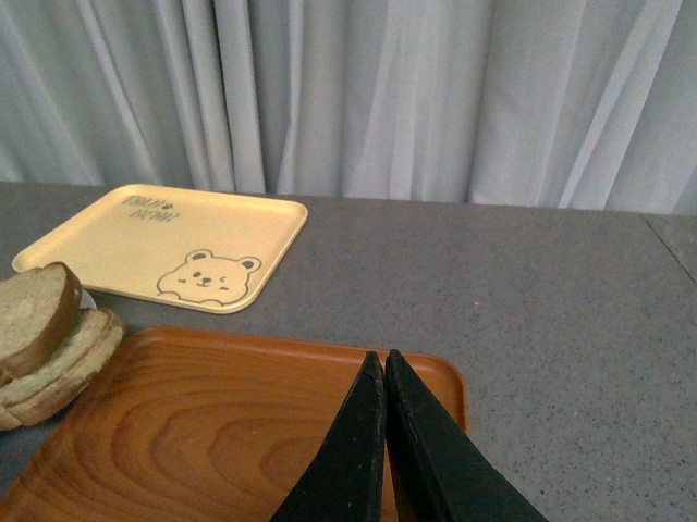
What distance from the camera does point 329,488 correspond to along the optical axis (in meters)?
0.061

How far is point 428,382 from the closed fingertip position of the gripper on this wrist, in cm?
28.5

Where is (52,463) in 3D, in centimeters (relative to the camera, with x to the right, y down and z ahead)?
(-21.8, 14.6, 31.6)

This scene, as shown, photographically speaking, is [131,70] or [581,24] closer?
[581,24]

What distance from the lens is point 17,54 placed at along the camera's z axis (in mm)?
582

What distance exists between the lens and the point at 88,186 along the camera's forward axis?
70.5 cm

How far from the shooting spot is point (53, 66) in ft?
1.977

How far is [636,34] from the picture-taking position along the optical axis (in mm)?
446

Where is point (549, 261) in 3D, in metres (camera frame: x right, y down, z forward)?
(0.238, -0.006, 0.512)

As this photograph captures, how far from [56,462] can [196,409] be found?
0.102 metres

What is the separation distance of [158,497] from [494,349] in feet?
0.981

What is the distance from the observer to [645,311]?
17.36 inches

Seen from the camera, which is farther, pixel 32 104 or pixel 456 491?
pixel 32 104

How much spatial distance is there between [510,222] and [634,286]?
0.169 meters

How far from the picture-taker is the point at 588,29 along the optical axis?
456 mm

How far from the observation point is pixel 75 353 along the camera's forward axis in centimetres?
31.3

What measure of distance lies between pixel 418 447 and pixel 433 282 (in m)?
0.425

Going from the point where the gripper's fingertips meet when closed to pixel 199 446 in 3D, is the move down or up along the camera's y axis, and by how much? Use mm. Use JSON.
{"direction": "down", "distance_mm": 114}

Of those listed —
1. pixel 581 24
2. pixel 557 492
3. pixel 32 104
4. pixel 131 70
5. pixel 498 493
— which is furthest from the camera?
pixel 32 104

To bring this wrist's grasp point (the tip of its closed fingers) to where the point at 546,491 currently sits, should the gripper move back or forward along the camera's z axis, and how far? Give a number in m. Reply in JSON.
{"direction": "forward", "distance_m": 0.196}

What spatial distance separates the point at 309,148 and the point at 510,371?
1.331ft

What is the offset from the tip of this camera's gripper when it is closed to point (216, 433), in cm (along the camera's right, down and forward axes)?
(-11.1, 10.7, 23.5)

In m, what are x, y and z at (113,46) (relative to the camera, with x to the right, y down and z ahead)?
(-0.310, -0.291, 0.566)

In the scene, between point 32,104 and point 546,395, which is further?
point 32,104

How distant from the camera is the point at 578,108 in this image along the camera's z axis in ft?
1.678

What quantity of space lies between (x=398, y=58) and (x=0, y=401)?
1.617 ft

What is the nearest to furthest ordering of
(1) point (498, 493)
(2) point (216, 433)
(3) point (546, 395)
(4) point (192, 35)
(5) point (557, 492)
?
(1) point (498, 493), (5) point (557, 492), (2) point (216, 433), (3) point (546, 395), (4) point (192, 35)
